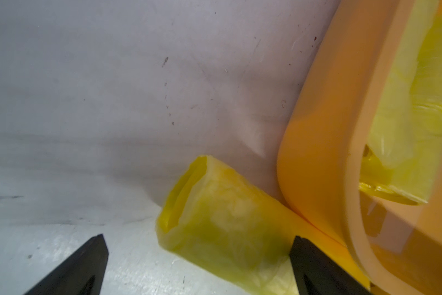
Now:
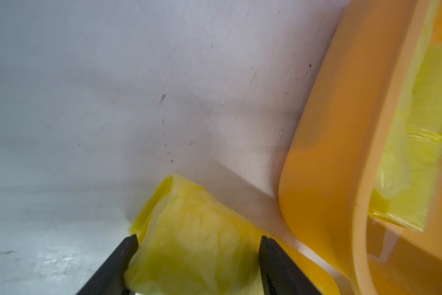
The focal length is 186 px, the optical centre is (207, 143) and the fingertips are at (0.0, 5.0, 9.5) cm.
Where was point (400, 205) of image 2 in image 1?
[403, 175]
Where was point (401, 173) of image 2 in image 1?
[402, 139]
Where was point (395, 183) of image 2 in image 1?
[397, 149]
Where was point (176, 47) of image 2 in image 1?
[179, 12]
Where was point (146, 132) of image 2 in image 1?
[149, 93]
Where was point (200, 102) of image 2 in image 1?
[202, 67]
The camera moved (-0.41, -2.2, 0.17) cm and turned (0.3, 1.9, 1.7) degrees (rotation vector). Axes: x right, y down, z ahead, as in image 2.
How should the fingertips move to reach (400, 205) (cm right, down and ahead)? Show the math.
Same point in image 1: (403, 175)
Lens distortion: small
With the camera's turn undone = (403, 175) rotated by (-0.3, -1.9, -1.7) degrees = (391, 169)
Shift in y = 169 - 205 = -36 px
Pixels from centre = 169 - 143 = 26 px
Depth = (focal length * move down - pixels from centre * move ahead) / shift = (186 * (-2.2) - 26 * 0.17) / (-36) = (-409.2 - 4.42) / (-36) = -413.62 / (-36) = 11.5 cm
Right of the camera ~ 12.0 cm
Down from the camera ~ 3.6 cm
From the fingertips = (right, down, depth) - fingertips = (12.0, 3.6, 11.5) - (0.0, 5.0, 9.5) = (12.0, -1.4, 2.0) cm
If I closed now, would that point be between the fingertips? no
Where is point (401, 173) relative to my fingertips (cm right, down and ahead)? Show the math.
Same point in image 1: (402, 139)
Lens distortion: small
With the camera's turn undone = (402, 139) rotated by (-0.3, -1.9, -1.7) degrees = (389, 135)
Shift in y = 135 - 173 = -38 px
Pixels from centre = 135 - 143 = -8 px
Depth = (focal length * move down - pixels from centre * move ahead) / shift = (186 * (-2.2) - (-8) * 0.17) / (-38) = (-409.2 - (-1.36)) / (-38) = -407.84 / (-38) = 10.7 cm
Right of the camera ~ 11.3 cm
Down from the camera ~ 1.6 cm
From the fingertips = (right, down, depth) - fingertips = (11.3, 1.6, 10.7) - (0.0, 5.0, 9.5) = (11.3, -3.4, 1.2) cm
If I closed now, would that point be between the fingertips? no
